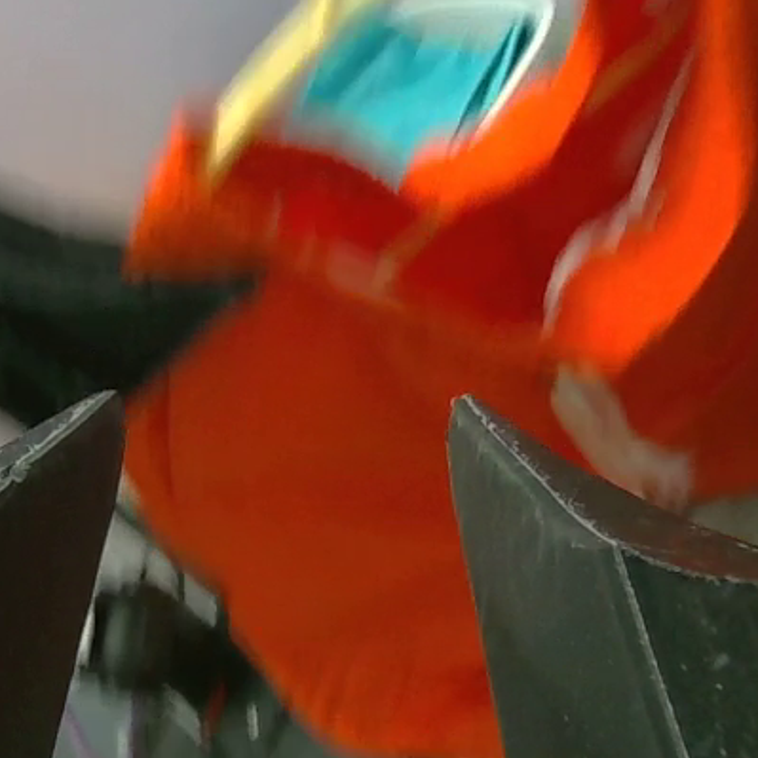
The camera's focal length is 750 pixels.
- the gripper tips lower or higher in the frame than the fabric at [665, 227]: lower
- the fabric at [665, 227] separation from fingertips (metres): 0.225
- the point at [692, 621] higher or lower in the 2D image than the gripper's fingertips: lower
